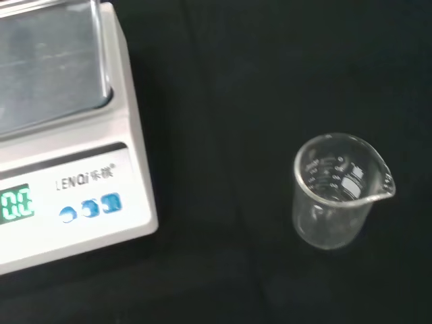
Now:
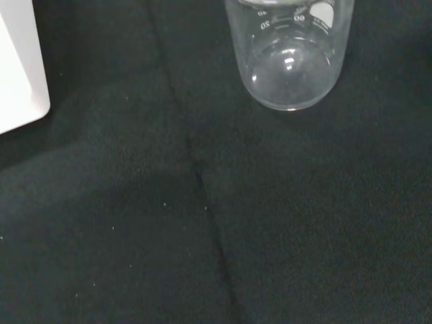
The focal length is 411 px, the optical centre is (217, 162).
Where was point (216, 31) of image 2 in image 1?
[272, 183]
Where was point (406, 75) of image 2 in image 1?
[400, 232]
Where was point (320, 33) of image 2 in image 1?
[351, 214]
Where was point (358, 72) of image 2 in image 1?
[368, 226]
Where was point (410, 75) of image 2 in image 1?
[402, 233]
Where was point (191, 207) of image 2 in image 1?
[255, 310]
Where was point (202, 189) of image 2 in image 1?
[263, 297]
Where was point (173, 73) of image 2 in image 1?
[243, 210]
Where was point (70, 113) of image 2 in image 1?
[170, 231]
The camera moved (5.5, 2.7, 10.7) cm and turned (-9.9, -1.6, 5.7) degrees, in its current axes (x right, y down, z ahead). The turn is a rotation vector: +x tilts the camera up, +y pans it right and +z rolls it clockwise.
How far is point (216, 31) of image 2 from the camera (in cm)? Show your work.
Same point in image 1: (272, 183)
Lens distortion: small
Corrected for the turn = (272, 183) rotated by (9.9, 1.6, -5.7) degrees = (282, 106)
Disparity in y = 106 - 31 = 75 px
Pixels from centre = 106 - 162 = -56 px
Depth = (focal length * move down - pixels from centre * move ahead) / disparity = (411 * 2.7 - (-56) * 10.7) / 75 = (1109.7 - (-599.2)) / 75 = 1708.9 / 75 = 22.8 cm
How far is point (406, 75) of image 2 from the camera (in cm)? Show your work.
Same point in image 1: (400, 232)
Lens distortion: small
Corrected for the turn = (400, 232) rotated by (9.9, 1.6, -5.7) degrees = (414, 142)
Disparity in y = 142 - 75 = 67 px
Pixels from centre = 142 - 162 = -20 px
Depth = (focal length * move down - pixels from centre * move ahead) / disparity = (411 * 2.7 - (-20) * 10.7) / 67 = (1109.7 - (-214)) / 67 = 1323.7 / 67 = 19.8 cm
